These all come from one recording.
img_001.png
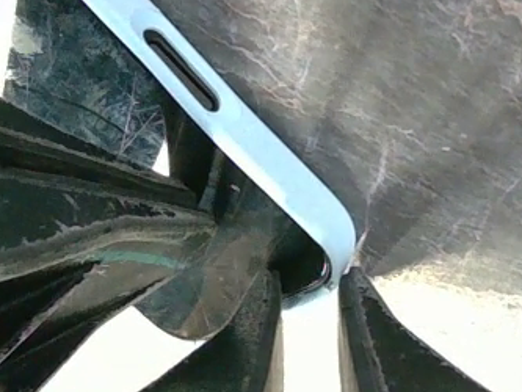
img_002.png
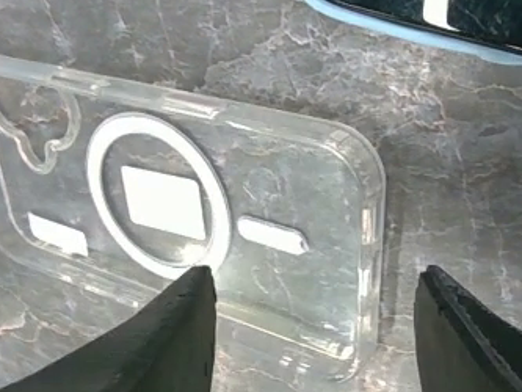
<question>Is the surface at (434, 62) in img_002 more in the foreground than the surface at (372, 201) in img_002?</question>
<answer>Yes</answer>
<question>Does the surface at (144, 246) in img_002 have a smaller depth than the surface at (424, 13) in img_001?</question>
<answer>No</answer>
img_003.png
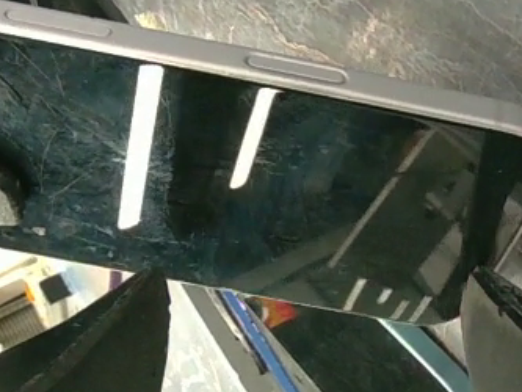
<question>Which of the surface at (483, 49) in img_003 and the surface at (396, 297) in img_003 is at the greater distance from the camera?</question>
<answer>surface at (396, 297) in img_003</answer>
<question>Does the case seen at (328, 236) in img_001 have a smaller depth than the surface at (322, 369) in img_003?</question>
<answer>Yes</answer>
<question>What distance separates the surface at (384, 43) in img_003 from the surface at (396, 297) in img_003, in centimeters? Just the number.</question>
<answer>5.8</answer>
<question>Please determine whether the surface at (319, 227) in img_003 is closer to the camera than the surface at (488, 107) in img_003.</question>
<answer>No</answer>
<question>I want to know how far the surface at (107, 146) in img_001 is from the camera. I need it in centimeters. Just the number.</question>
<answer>16.4</answer>
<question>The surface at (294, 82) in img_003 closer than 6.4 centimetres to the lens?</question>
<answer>No</answer>
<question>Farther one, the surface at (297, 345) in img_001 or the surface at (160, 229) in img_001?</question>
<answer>surface at (297, 345) in img_001</answer>
